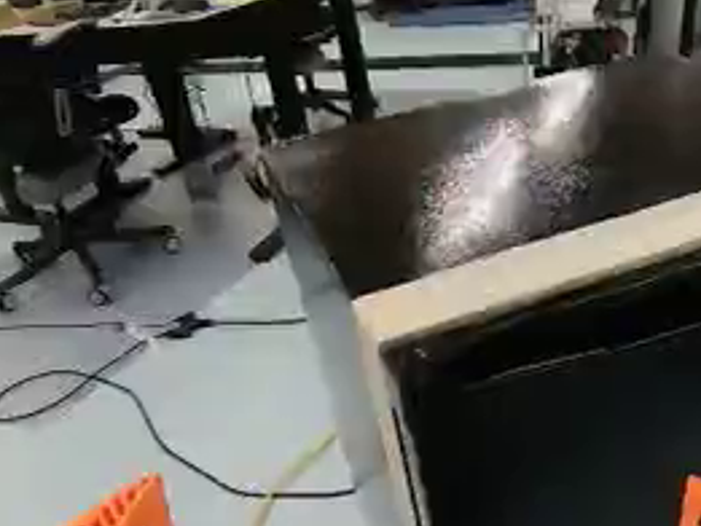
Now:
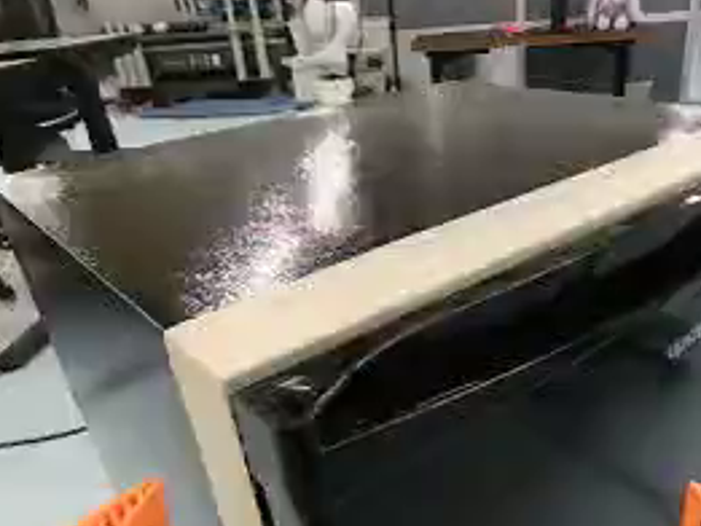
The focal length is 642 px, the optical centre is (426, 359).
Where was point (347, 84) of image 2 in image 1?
out of view
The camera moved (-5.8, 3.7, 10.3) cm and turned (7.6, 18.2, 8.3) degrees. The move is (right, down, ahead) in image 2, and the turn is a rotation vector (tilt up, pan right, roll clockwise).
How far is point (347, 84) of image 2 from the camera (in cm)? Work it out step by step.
Same point in image 1: out of view, so can't triangulate
Estimated depth: about 298.8 cm
